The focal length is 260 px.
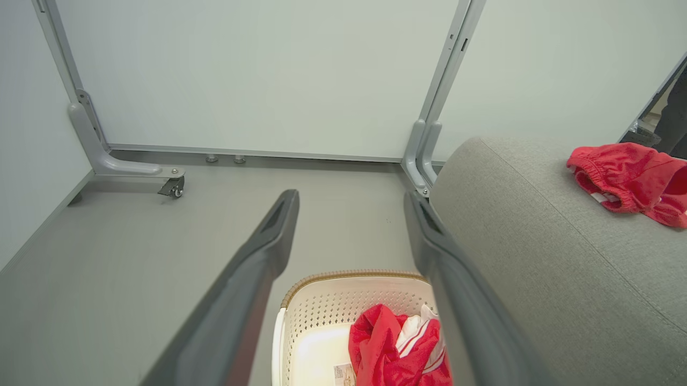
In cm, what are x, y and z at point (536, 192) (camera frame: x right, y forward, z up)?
(33.9, 44.9, -1.5)

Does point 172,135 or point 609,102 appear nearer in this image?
point 172,135

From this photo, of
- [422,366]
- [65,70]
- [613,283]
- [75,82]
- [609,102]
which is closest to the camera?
[613,283]

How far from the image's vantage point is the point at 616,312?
1.001 feet

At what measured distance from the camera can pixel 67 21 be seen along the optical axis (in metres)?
0.548

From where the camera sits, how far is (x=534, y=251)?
0.411 metres

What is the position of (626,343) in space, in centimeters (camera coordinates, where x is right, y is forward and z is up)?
(34.3, 28.9, -19.5)

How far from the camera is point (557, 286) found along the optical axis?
1.208 ft

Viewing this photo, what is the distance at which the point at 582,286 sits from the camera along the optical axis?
34.2cm

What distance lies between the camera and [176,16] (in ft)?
1.945

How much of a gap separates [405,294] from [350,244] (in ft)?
0.774

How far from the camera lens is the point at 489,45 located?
0.775 m

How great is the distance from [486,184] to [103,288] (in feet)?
2.663

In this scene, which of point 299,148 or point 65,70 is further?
point 299,148

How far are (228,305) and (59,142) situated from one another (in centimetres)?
75.1

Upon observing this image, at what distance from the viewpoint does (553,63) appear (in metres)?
0.845

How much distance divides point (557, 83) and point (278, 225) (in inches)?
46.50

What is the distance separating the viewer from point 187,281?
0.553 metres

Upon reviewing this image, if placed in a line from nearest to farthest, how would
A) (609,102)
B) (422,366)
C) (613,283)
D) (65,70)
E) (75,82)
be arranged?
(613,283)
(422,366)
(65,70)
(75,82)
(609,102)

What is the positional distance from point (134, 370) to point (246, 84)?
0.669 m

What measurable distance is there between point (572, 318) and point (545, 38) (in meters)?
0.843

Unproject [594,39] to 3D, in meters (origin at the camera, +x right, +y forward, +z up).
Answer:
(0.833, 0.815, 0.478)

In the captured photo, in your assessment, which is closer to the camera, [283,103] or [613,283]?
[613,283]
